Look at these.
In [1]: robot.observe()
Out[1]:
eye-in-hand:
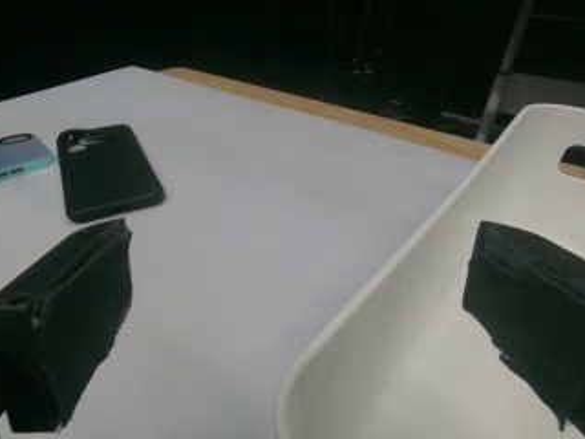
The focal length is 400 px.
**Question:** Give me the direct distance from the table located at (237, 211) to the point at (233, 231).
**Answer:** About 0.027 metres, straight-line.

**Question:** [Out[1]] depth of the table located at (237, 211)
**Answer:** I'd say 0.318 metres.

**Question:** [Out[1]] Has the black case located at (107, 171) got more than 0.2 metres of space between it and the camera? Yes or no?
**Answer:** Yes

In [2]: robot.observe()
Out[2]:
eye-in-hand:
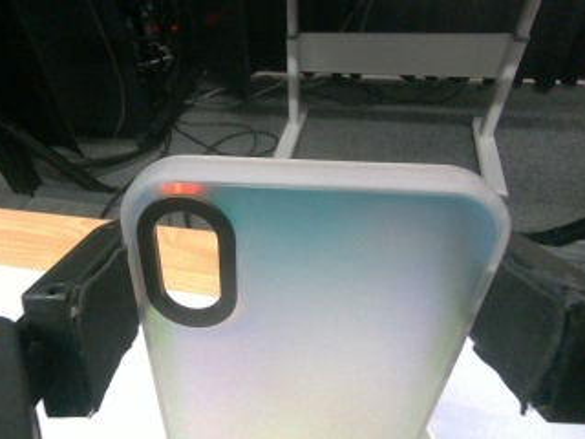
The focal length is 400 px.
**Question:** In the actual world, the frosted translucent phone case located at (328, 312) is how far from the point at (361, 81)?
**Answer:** I get 2.106 metres.

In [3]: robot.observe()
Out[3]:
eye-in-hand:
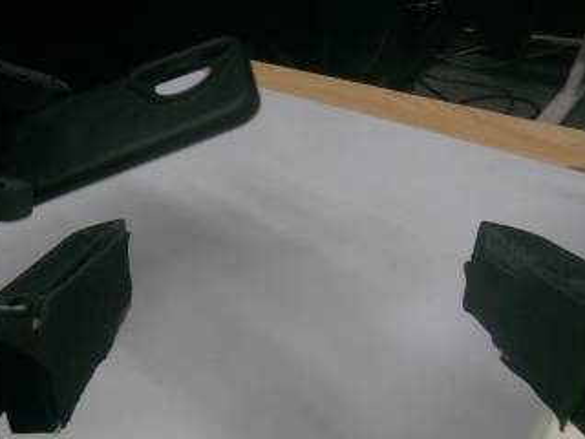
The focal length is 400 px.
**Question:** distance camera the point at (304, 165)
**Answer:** Roughly 0.400 metres from the viewpoint.

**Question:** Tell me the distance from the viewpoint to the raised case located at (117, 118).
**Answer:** Approximately 0.189 metres.

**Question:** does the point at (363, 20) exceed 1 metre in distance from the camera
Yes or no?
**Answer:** Yes

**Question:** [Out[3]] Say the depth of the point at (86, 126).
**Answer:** The camera is 0.189 metres from the point at (86, 126).

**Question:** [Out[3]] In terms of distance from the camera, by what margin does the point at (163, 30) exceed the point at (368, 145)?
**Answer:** By about 0.876 metres.

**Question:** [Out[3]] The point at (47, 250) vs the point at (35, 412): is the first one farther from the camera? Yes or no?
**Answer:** Yes

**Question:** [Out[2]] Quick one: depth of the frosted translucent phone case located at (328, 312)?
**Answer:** Somewhere near 0.081 metres.

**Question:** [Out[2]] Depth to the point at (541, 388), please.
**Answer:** It's roughly 0.074 metres from the lens.

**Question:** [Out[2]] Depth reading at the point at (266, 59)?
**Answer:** About 1.974 metres.

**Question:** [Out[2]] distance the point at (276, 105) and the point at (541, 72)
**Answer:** Around 1.204 metres, point to point.

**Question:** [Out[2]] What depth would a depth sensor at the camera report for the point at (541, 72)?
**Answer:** Estimated at 1.891 metres.

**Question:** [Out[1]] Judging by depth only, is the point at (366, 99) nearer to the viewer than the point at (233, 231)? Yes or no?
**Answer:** No

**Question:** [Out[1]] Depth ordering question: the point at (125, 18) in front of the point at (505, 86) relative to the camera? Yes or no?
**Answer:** Yes

